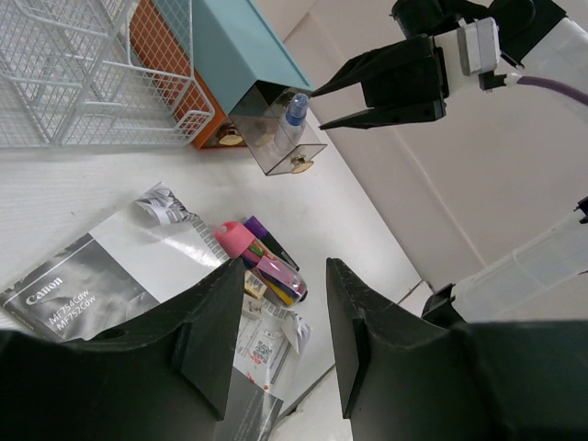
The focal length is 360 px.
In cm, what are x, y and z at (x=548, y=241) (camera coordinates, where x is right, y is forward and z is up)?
(30.5, 43.1, -1.9)

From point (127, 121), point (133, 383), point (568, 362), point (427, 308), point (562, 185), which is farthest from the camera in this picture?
point (562, 185)

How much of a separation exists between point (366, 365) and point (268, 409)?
0.34 metres

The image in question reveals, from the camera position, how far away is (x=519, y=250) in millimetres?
457

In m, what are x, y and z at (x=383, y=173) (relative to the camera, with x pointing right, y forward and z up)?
(0.213, 0.881, 0.129)

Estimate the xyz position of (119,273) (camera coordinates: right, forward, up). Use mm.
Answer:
(-165, 335, -44)

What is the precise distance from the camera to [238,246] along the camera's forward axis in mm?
436

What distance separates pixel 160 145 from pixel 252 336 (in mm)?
281

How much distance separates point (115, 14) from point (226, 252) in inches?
16.82

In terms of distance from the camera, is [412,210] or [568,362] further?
[412,210]

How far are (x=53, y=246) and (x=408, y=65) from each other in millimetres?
373

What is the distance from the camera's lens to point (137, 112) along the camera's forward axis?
48.8cm

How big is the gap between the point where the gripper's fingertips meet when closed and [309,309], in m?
0.38

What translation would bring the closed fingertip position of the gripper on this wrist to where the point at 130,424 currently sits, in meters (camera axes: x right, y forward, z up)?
(-0.021, -0.092, -0.016)

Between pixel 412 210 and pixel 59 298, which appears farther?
pixel 412 210

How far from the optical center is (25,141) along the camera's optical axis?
13.94 inches

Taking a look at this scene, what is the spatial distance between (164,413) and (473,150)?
834 mm

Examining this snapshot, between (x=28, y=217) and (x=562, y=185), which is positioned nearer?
(x=28, y=217)

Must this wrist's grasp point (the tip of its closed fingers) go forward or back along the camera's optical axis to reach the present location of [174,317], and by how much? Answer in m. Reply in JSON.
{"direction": "back", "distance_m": 0.064}

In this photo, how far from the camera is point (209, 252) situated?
407 mm

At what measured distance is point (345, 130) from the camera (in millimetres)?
918

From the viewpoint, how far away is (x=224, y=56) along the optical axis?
46.7cm

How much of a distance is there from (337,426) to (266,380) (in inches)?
4.89

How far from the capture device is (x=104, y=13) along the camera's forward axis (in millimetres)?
554

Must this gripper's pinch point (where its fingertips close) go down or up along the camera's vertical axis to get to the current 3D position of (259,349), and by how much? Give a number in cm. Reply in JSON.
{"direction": "down", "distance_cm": 12.0}

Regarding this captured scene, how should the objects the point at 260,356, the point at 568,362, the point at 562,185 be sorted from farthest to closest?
the point at 562,185, the point at 260,356, the point at 568,362

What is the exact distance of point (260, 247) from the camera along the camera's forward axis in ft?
1.49
